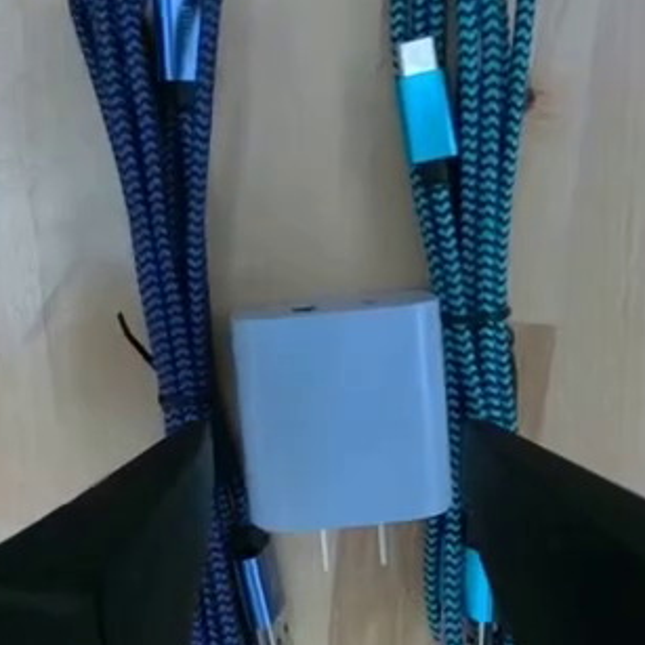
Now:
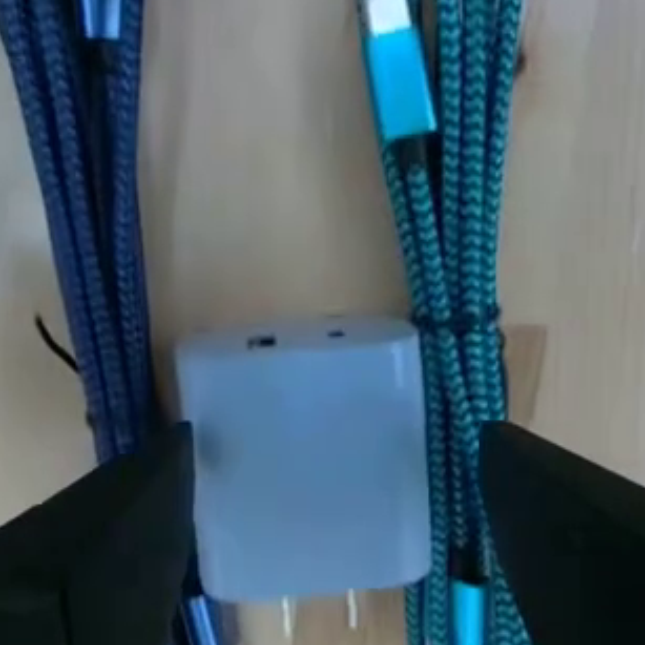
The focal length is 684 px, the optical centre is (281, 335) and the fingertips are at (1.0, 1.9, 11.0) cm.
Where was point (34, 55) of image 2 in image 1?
[126, 96]
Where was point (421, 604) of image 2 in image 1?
[438, 565]
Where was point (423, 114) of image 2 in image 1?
[446, 142]
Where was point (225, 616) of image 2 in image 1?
[272, 576]
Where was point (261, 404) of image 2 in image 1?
[303, 363]
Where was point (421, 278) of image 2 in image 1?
[442, 280]
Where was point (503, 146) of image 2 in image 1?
[513, 169]
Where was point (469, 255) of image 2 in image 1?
[483, 261]
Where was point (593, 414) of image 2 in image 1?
[598, 405]
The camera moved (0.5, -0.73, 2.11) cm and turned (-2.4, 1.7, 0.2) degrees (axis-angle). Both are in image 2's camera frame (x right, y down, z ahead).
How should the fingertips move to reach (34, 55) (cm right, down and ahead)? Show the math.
In image 1: (126, 96)
Lens distortion: small
With the camera's turn undone = (126, 96) rotated by (2.4, -1.7, -0.2) degrees = (101, 62)
Shift in x = 101 - 34 = 67 px
Pixels from centre = 101 - 281 = -180 px
Depth = (focal length * move right - pixels from centre * move ahead) / shift = (684 * 0.5 - (-180) * 2.11) / 67 = (342 - (-379.8)) / 67 = 721.8 / 67 = 10.8 cm
Right of the camera = (x - centre x) * depth / focal length = (34 - 281) * 10.8 / 684 = -3.9 cm
Down from the camera = (y - centre y) * depth / focal length = (55 - 335) * 10.8 / 684 = -4.4 cm
From the fingertips = (right, down, depth) - fingertips = (-3.9, -4.4, 10.8) - (1.0, 1.9, 11.0) = (-4.9, -6.3, -0.2) cm
Between the fingers? no
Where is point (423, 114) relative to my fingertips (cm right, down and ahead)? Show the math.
In image 1: (446, 142)
Lens distortion: small
With the camera's turn undone = (446, 142) rotated by (2.4, -1.7, -0.2) degrees = (426, 112)
Shift in x = 426 - 423 = 3 px, too small to triangulate
Depth: about 11.4 cm
Right of the camera = (x - centre x) * depth / focal length = (423 - 281) * 11.4 / 684 = 2.4 cm
Down from the camera = (y - centre y) * depth / focal length = (114 - 335) * 11.4 / 684 = -3.7 cm
From the fingertips = (right, down, depth) - fingertips = (2.4, -3.7, 11.4) - (1.0, 1.9, 11.0) = (1.4, -5.6, 0.4) cm
Between the fingers? no
